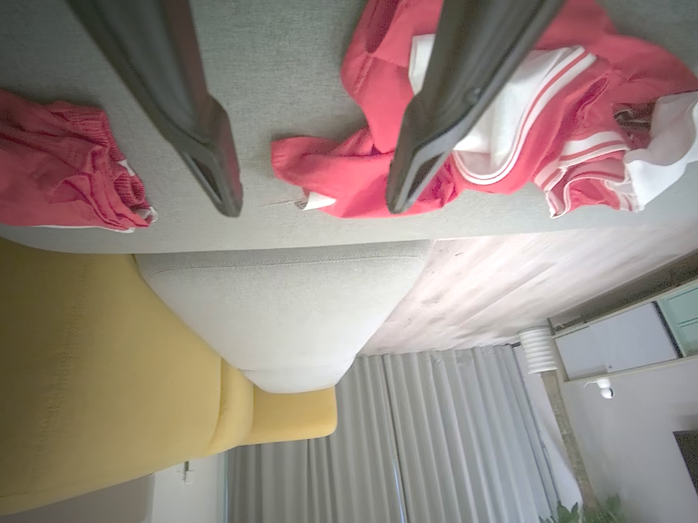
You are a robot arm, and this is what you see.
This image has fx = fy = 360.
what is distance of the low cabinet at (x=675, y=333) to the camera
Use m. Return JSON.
{"result_m": 2.03}

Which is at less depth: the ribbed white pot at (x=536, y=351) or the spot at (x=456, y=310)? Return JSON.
{"result": "spot at (x=456, y=310)"}

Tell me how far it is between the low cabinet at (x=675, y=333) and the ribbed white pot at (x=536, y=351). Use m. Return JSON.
{"result_m": 1.29}

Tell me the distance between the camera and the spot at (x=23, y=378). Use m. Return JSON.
{"result_m": 0.44}

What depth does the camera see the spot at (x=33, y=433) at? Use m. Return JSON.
{"result_m": 0.43}

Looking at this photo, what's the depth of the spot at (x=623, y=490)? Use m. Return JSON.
{"result_m": 2.80}

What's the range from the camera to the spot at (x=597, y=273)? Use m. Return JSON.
{"result_m": 2.06}

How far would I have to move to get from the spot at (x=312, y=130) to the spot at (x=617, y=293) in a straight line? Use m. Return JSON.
{"result_m": 2.92}

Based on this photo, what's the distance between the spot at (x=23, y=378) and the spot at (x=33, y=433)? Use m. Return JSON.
{"result_m": 0.07}

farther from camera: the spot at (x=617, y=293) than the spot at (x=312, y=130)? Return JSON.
{"result": true}

